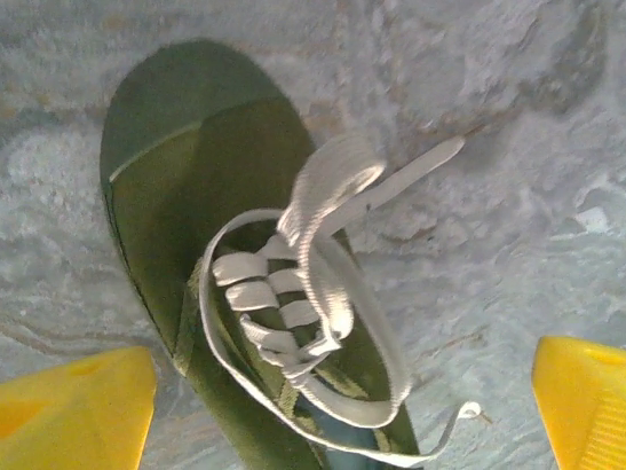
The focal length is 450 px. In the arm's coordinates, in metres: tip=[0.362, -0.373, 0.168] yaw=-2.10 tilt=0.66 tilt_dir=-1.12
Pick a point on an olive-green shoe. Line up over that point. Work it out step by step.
Olive-green shoe: pixel (242, 169)
Going straight down, the gripper lands at: (256, 309)
Error right in the picture ≈ 0.001 m
Error up in the picture ≈ 0.056 m
Picture right, in the arm's axes = (cos(yaw), sin(yaw)) = (cos(-2.10), sin(-2.10)) = (-0.505, -0.863)
Picture up, in the arm's axes = (-sin(yaw), cos(yaw)) = (0.863, -0.505)
Move = error right × picture right + error up × picture up = 0.001 × (-0.505, -0.863) + 0.056 × (0.863, -0.505) = (0.048, -0.029) m
Goal = tip + move = (0.362, -0.373) + (0.048, -0.029) = (0.410, -0.402) m
Length of the move = √(0.048² + (-0.029)²) = 0.056 m
Lined up already (within 0.02 m)? 0.056 ≥ 0.02, so no
